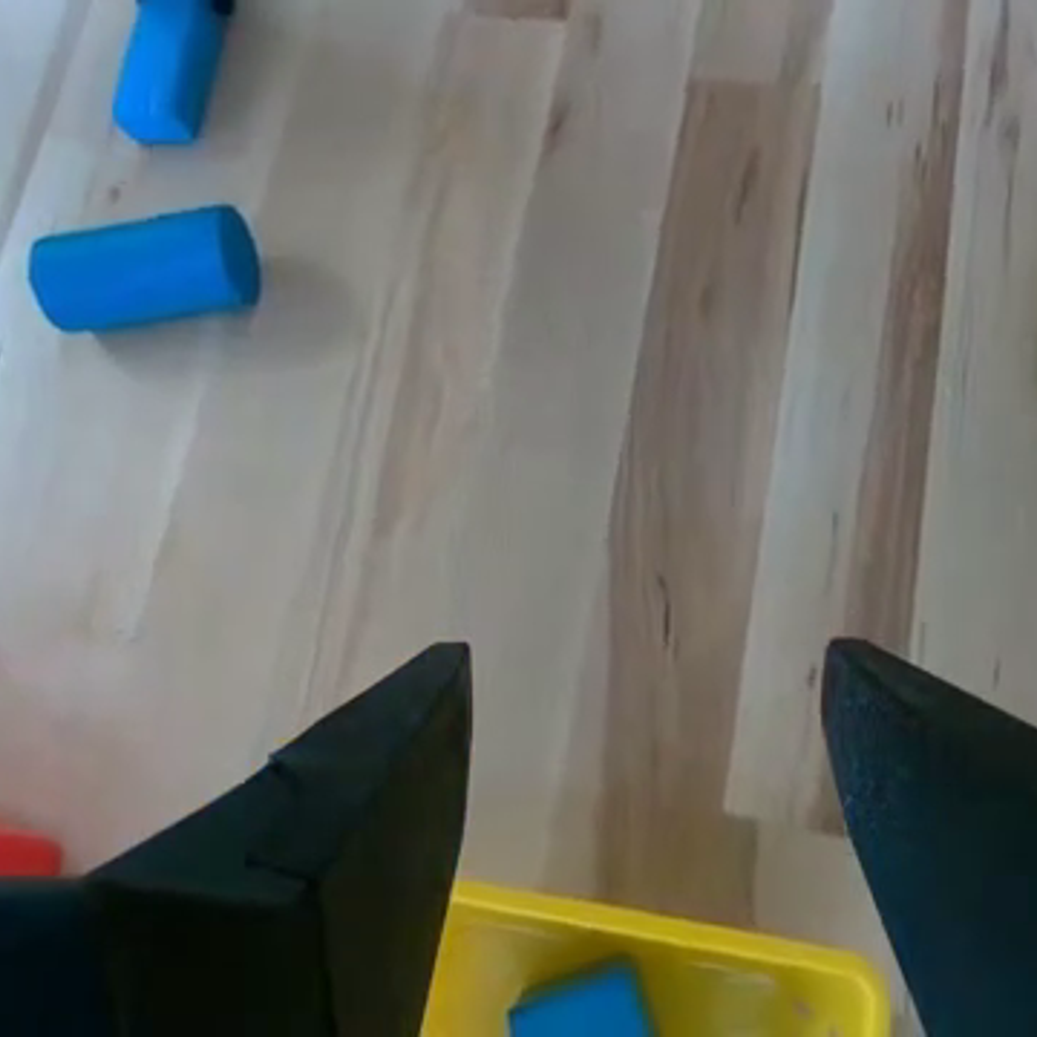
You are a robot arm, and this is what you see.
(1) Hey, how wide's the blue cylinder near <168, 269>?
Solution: About 0.030 meters
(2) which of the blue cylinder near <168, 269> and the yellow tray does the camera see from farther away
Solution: The blue cylinder
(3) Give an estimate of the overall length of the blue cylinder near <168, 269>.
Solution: About 0.067 meters
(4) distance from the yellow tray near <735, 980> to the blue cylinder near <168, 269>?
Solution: About 0.259 meters
